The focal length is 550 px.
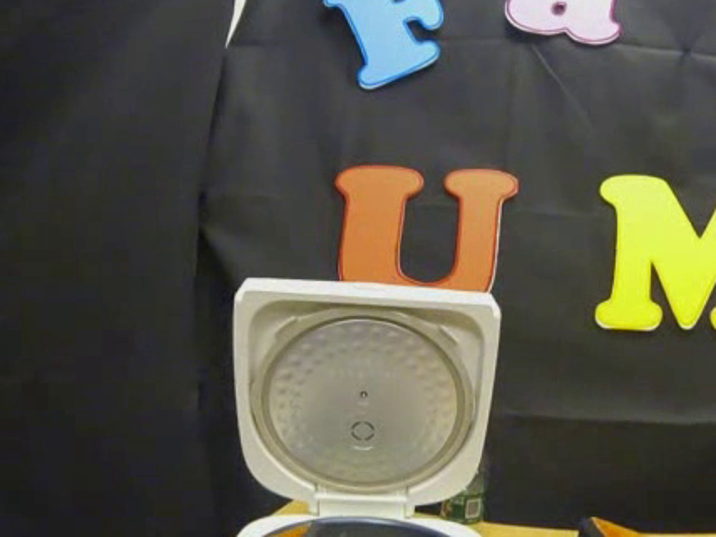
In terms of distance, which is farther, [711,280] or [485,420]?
[711,280]

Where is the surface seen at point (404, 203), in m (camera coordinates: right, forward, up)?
(0.076, 0.902, 0.126)

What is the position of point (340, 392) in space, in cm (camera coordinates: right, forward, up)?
(-1.8, 46.9, -12.5)

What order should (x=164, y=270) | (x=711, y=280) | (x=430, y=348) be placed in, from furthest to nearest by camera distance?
(x=164, y=270) → (x=711, y=280) → (x=430, y=348)

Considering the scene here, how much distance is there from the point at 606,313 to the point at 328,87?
0.690m

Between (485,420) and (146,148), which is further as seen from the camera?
(146,148)

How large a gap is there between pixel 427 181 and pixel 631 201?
345 mm

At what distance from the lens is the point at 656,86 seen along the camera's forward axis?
0.775 meters

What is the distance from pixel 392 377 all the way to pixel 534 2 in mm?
847

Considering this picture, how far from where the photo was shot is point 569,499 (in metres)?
0.746

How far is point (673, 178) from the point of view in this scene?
75.7 cm

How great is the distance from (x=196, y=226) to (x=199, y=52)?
0.378 meters

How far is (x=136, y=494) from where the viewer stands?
0.810 meters

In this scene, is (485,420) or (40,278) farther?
(40,278)

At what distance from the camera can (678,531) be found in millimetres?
666

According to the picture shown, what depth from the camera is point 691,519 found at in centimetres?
66.1

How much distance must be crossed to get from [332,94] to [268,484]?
78.9 cm

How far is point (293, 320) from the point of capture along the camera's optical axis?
45.1cm

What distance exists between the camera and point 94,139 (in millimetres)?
779

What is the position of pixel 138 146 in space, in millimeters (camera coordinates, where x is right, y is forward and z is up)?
(-386, 846, 236)

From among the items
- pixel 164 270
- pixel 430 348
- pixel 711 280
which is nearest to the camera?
pixel 430 348

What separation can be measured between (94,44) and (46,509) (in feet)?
2.749

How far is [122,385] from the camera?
0.820 metres
